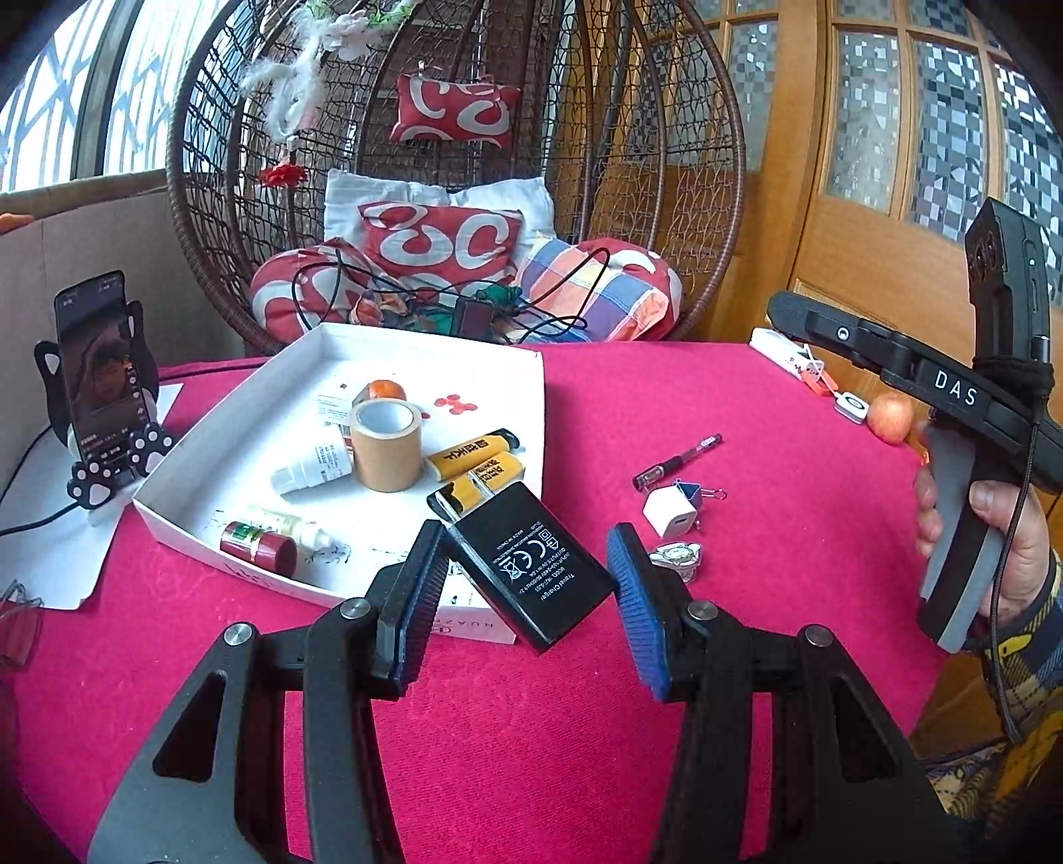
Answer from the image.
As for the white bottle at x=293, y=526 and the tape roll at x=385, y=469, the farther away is the tape roll.
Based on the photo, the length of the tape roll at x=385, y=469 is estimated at 6.6 centimetres.
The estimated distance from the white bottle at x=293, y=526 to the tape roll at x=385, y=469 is 7.5 centimetres.
